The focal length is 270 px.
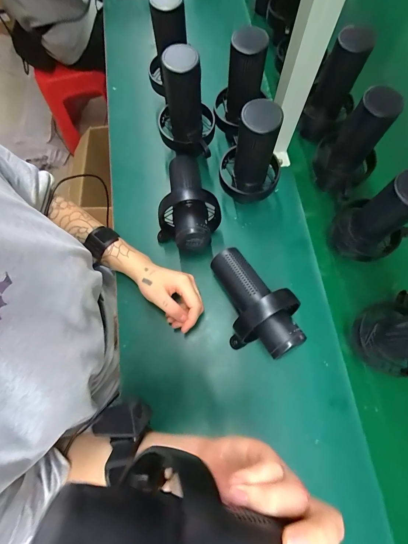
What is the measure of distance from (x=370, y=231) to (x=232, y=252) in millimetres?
218

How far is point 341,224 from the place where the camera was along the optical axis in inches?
18.36

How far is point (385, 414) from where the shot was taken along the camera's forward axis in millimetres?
779

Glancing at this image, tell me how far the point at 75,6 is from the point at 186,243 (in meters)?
0.811

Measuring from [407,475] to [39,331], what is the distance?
94.8cm

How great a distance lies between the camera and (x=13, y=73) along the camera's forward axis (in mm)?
1365

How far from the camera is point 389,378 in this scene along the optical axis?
2.606 feet

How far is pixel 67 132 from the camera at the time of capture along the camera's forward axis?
107.6 cm

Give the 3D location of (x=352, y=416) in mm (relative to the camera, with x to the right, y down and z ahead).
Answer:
(218, 212, 396)

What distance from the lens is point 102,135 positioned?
103.3cm

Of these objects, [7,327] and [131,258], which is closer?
[7,327]

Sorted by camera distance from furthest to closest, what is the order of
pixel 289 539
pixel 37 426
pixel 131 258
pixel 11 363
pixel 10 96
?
pixel 10 96 → pixel 131 258 → pixel 37 426 → pixel 11 363 → pixel 289 539

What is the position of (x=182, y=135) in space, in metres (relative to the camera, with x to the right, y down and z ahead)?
(-0.037, -0.234, 0.464)

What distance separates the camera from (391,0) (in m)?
0.715

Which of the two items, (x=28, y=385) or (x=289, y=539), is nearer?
(x=289, y=539)

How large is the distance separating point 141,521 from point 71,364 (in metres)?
0.169

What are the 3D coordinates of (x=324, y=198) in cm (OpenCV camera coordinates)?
(23.8, -14.6, 53.2)

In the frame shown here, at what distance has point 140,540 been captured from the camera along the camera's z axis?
0.126m

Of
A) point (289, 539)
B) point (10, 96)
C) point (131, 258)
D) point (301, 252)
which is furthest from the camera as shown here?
point (10, 96)

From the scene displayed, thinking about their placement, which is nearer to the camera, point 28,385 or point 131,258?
point 28,385

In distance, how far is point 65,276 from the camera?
0.273 m

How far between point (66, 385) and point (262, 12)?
2.718 feet

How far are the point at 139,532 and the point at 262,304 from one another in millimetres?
267
